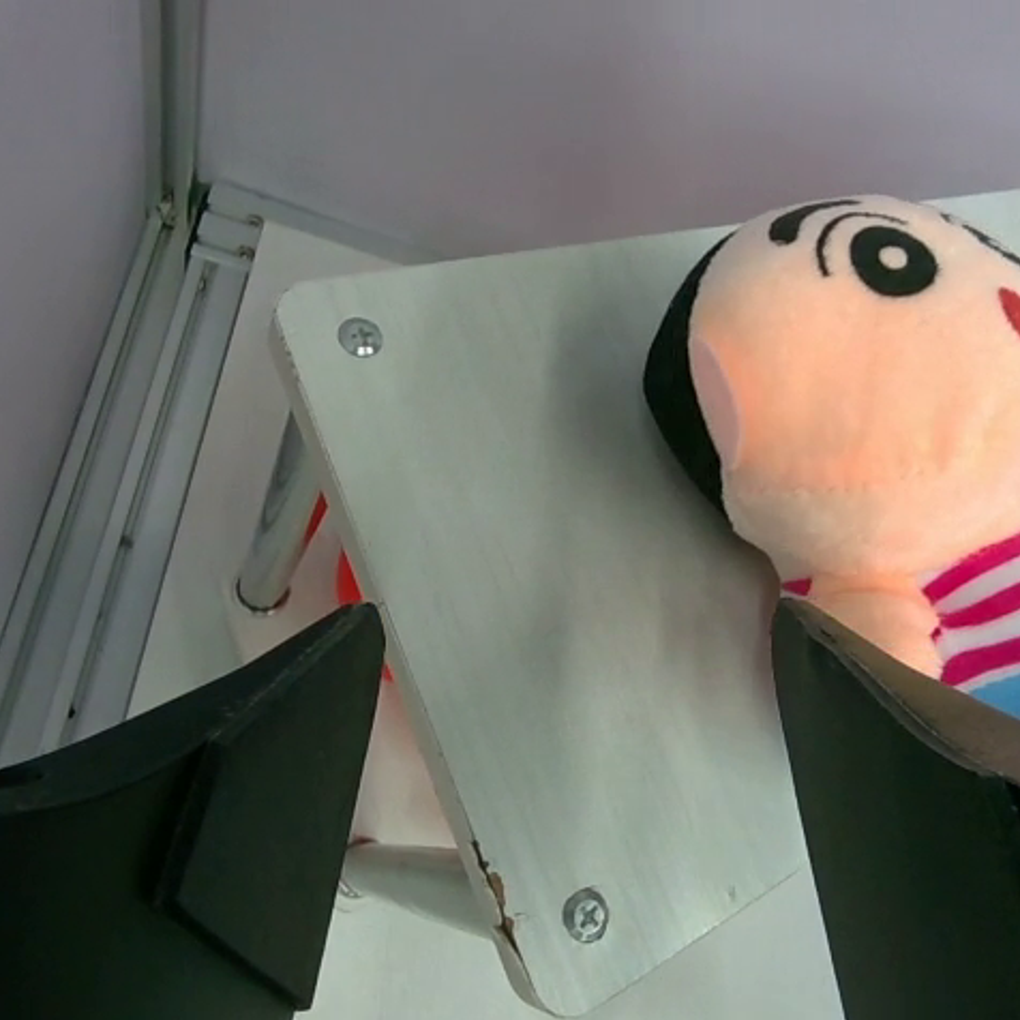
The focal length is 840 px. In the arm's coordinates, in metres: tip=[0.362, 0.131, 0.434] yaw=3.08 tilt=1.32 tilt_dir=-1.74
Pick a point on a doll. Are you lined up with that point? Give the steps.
Doll: at (864, 384)
Going straight down, the gripper lands at: (466, 697)
Gap right in the image ≈ 0.057 m
Gap up in the image ≈ 0.053 m
Image right, in the arm's axes = (cos(yaw), sin(yaw)) = (cos(3.08), sin(3.08)) = (-0.998, 0.062)
Image up, in the arm's axes = (-sin(yaw), cos(yaw)) = (-0.062, -0.998)
Move = gap right · image right + gap up · image up = 0.057 · (-0.998, 0.062) + 0.053 · (-0.062, -0.998) = (-0.060, -0.049) m
New position = tip + move = (0.362, 0.131) + (-0.060, -0.049) = (0.302, 0.082) m
Distance to move = √((-0.060)² + (-0.049)²) = 0.077 m
Lined up (within 0.02 m)? 0.077 ≥ 0.02, so no
